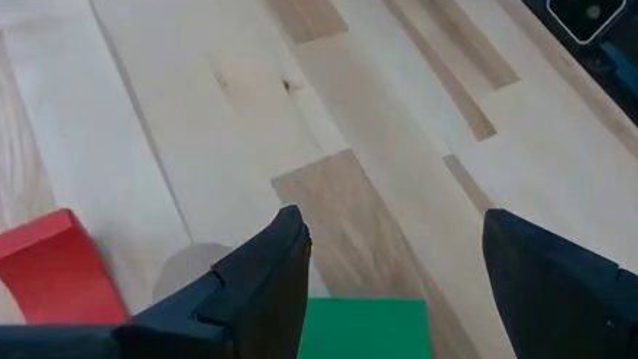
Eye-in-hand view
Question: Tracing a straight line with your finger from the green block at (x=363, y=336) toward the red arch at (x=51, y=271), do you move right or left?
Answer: left

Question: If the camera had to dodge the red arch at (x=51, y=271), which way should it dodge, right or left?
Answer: right

